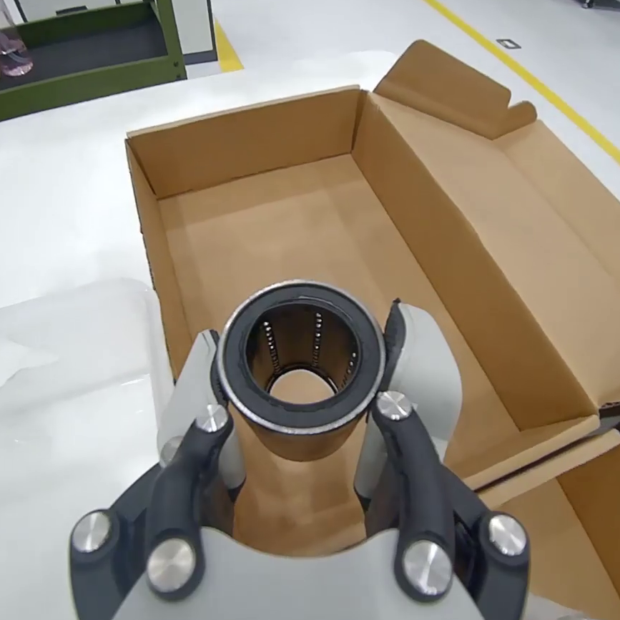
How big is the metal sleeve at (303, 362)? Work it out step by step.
True span ≈ 5.3 cm
Edges: (251, 297), (355, 426)
Apparent span = √((355 − 251)² + (426 − 297)²) = 166 px
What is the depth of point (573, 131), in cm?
145.2
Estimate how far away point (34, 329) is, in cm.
17.8
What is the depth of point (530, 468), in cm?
16.9
